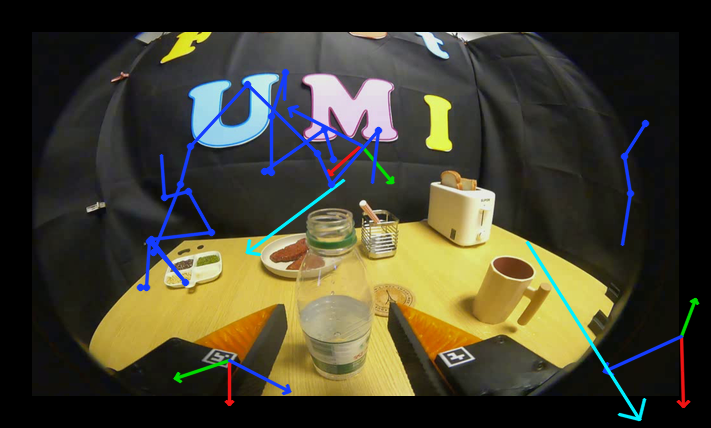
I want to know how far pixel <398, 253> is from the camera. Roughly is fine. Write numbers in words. fifty-one centimetres
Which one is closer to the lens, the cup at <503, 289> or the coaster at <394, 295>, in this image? the cup
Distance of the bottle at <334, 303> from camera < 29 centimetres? yes
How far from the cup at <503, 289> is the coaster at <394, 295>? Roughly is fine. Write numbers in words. nineteen centimetres
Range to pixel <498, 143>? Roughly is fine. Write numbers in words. ninety-four centimetres
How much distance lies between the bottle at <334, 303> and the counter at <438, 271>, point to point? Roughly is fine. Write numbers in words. thirty-six centimetres
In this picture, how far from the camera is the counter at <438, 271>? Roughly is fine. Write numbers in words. forty-one centimetres
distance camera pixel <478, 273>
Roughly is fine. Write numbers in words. thirty-nine centimetres
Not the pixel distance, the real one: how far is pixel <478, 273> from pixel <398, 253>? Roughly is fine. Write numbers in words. twenty-one centimetres
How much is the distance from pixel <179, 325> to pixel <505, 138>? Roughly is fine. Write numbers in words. one hundred fifty-three centimetres
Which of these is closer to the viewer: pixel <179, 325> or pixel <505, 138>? pixel <179, 325>
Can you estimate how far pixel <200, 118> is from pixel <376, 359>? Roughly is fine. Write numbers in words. eighty-one centimetres
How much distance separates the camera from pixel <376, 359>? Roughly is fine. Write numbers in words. twenty centimetres
